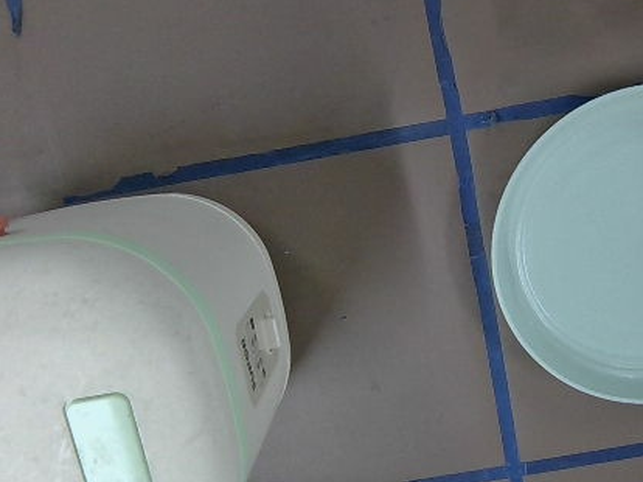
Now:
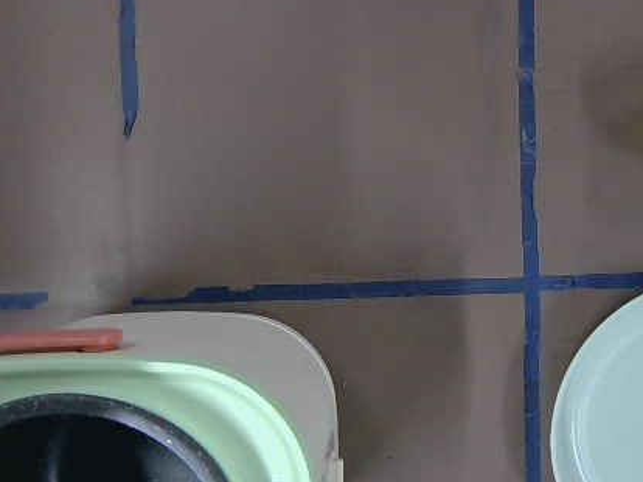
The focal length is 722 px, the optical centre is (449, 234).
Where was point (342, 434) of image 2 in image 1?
[289, 300]
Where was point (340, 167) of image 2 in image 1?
[238, 31]
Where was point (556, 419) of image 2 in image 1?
[496, 256]
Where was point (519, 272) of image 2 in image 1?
[441, 114]
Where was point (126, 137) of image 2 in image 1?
[17, 35]
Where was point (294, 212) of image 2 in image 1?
[200, 86]
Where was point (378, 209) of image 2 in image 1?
[284, 69]
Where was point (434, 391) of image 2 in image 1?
[375, 247]
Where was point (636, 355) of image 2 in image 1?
[572, 181]
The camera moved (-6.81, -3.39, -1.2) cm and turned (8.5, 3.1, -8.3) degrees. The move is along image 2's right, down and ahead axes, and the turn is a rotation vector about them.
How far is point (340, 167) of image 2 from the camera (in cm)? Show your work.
Match in image 1: (238, 31)
Lens distortion: small
With the camera's turn undone = (238, 31) rotated by (-8.5, -3.1, 8.3) degrees = (226, 110)
Parallax in x = 226 − 340 = -114 px
Pixels from centre = 226 − 449 = -223 px
Depth = (focal length × move right − pixels from centre × move ahead) ÷ parallax = (722 × (-6.81) − (-223) × (-1.2)) ÷ (-114) = (-4916.82 − 267.6) ÷ (-114) = -5184.42 ÷ (-114) = 45.5 cm
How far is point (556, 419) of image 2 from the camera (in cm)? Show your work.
Match in image 1: (496, 256)
Lens distortion: small
With the camera's turn undone = (496, 256) rotated by (-8.5, -3.1, 8.3) degrees = (446, 368)
Parallax in x = 446 − 556 = -110 px
Pixels from centre = 446 − 449 = -3 px
Depth = (focal length × move right − pixels from centre × move ahead) ÷ parallax = (722 × (-6.81) − (-3) × (-1.2)) ÷ (-110) = (-4916.82 − 3.6) ÷ (-110) = -4920.42 ÷ (-110) = 44.7 cm
